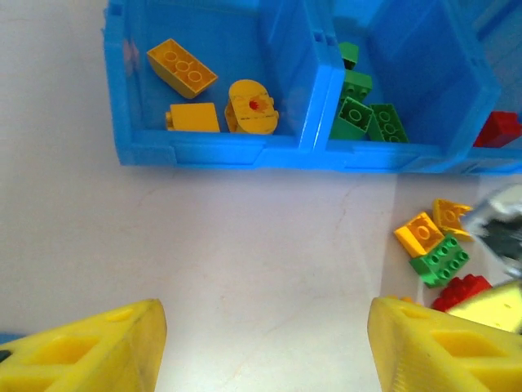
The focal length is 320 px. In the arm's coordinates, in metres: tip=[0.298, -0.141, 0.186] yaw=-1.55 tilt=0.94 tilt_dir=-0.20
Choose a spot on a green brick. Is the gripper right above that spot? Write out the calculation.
Green brick: pixel (435, 267)
Where the gripper would land: (203, 339)
Offset right in the picture ≈ 0.208 m
Offset up in the picture ≈ 0.060 m
Picture right, in the arm's axes = (cos(yaw), sin(yaw)) = (cos(-1.55), sin(-1.55)) = (0.021, -1.000)
Picture up, in the arm's axes = (-sin(yaw), cos(yaw)) = (1.000, 0.021)
Move = offset right × picture right + offset up × picture up = 0.208 × (0.021, -1.000) + 0.060 × (1.000, 0.021) = (0.064, -0.207) m
Target = tip + move = (0.298, -0.141) + (0.064, -0.207) = (0.362, -0.348) m
Distance to move = √(0.064² + (-0.207)²) = 0.217 m
Lined up (within 0.02 m)? 0.217 ≥ 0.02, so no
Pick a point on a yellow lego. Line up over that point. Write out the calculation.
Yellow lego: pixel (183, 73)
Where the gripper would land: (203, 339)
Offset right in the picture ≈ -0.038 m
Offset up in the picture ≈ 0.230 m
Picture right, in the arm's axes = (cos(yaw), sin(yaw)) = (cos(-1.55), sin(-1.55)) = (0.021, -1.000)
Picture up, in the arm's axes = (-sin(yaw), cos(yaw)) = (1.000, 0.021)
Move = offset right × picture right + offset up × picture up = -0.038 × (0.021, -1.000) + 0.230 × (1.000, 0.021) = (0.229, 0.043) m
Target = tip + move = (0.298, -0.141) + (0.229, 0.043) = (0.527, -0.098) m
Distance to move = √(0.229² + 0.043²) = 0.233 m
Lined up before moving (within 0.02 m)? 0.233 ≥ 0.02, so no
